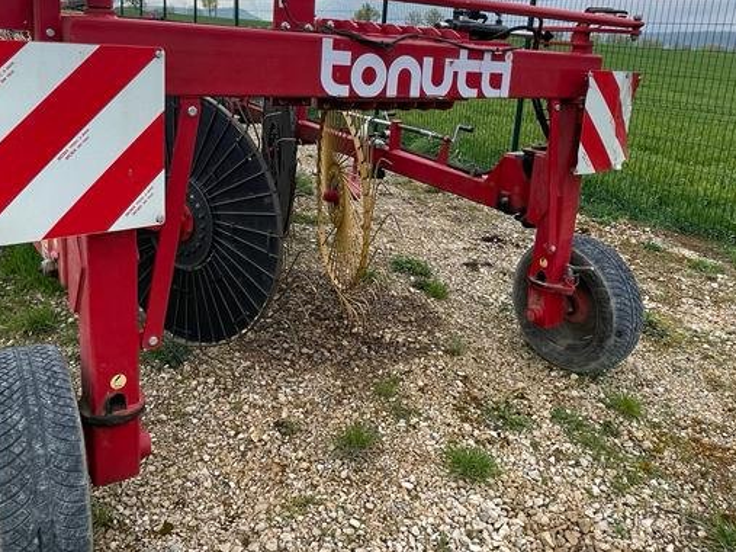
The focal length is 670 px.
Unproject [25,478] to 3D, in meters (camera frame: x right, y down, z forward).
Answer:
(-0.84, 0.49, 1.73)

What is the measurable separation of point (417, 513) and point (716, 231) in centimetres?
430

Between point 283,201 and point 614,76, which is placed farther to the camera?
point 283,201

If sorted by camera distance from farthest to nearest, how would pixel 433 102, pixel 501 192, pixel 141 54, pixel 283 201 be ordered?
pixel 283 201 > pixel 501 192 > pixel 433 102 > pixel 141 54

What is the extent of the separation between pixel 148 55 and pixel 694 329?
11.5 ft

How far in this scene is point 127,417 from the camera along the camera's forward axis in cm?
193

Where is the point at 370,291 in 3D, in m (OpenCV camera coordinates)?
(0.02, 0.07, 4.06)

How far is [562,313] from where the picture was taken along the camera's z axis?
326 centimetres

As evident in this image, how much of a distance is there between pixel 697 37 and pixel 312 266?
4165 millimetres

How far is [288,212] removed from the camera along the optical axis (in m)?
3.92

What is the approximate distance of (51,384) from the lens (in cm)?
184

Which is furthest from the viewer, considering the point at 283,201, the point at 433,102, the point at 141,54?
the point at 283,201

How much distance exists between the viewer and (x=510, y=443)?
9.36 ft

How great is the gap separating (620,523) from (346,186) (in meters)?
1.76

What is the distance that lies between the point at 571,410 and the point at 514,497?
26.4 inches

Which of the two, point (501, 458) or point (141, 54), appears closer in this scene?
point (141, 54)

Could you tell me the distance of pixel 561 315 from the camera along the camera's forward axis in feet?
10.5

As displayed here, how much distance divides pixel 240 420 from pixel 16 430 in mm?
1172

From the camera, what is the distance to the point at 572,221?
2.98 metres

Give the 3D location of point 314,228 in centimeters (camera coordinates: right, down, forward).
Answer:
(-40, -38, 506)

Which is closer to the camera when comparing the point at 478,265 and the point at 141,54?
the point at 141,54

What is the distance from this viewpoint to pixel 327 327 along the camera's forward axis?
359cm

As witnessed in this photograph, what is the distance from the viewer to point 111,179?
1690mm
